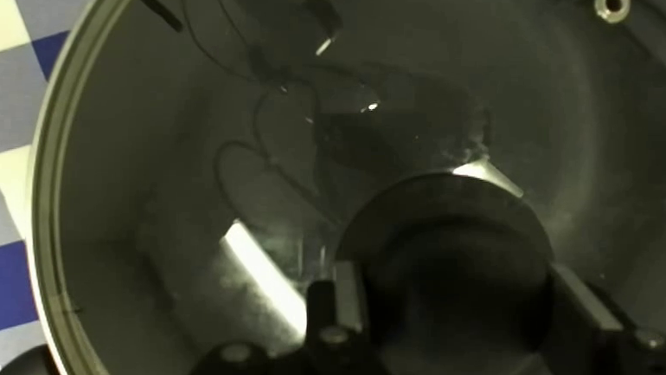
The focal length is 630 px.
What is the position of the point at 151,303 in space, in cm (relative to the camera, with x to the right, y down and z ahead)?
(-6.3, 4.0, 21.8)

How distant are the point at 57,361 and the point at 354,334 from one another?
12.6cm

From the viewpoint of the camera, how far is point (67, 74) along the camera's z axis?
195 millimetres

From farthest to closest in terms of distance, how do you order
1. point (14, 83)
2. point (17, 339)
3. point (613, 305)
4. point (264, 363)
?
1. point (17, 339)
2. point (14, 83)
3. point (613, 305)
4. point (264, 363)

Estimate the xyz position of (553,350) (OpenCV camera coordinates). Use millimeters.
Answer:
(55, 40, 154)

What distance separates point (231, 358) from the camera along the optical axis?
0.372 ft

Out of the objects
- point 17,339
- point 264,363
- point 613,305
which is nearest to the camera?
point 264,363

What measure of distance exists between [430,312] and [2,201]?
24.3 centimetres

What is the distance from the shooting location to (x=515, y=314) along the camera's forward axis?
5.98 inches

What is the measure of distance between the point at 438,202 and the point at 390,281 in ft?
0.08

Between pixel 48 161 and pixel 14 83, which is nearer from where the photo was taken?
pixel 48 161

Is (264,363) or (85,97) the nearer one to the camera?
(264,363)

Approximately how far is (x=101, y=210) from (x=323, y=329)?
115 millimetres

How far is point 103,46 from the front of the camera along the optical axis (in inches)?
7.77

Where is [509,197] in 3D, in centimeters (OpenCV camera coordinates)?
(4.7, 0.3, 16.7)

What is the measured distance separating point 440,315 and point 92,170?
0.411 feet

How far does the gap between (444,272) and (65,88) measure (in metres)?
0.13

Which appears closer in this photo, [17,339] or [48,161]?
[48,161]

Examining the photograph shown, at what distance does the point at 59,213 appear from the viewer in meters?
0.21

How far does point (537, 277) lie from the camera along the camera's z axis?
6.04 inches

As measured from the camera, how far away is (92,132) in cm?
20.5

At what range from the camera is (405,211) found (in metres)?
0.16

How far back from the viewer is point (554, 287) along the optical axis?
156 millimetres
